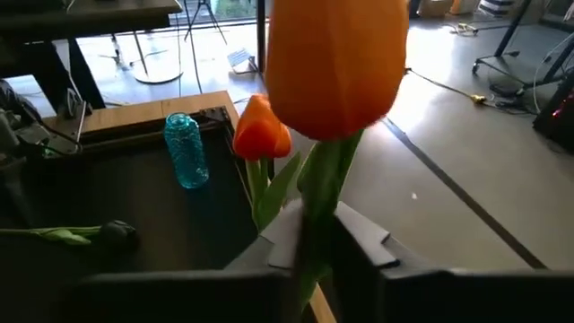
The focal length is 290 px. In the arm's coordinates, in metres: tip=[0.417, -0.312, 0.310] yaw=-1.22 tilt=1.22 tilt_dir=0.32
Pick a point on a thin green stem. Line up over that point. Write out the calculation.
Thin green stem: pixel (326, 184)
Spot straight below the gripper: (321, 211)
Gap right in the picture ≈ -0.002 m
Gap up in the picture ≈ -0.009 m, ignoring height (the point only appears above the landing spot because of the viewpoint)
Picture right, in the arm's axes = (cos(yaw), sin(yaw)) = (cos(-1.22), sin(-1.22)) = (0.344, -0.939)
Picture up, in the arm's axes = (-sin(yaw), cos(yaw)) = (0.939, 0.344)
Move = gap right × picture right + gap up × picture up = -0.002 × (0.344, -0.939) + (-0.009) × (0.939, 0.344) = (-0.009, -0.001) m
Target = tip + move = (0.417, -0.312) + (-0.009, -0.001) = (0.408, -0.313) m
Distance to move = √((-0.009)² + (-0.001)²) = 0.009 m
Lined up before moving (within 0.02 m)? 0.009 < 0.02, so yes
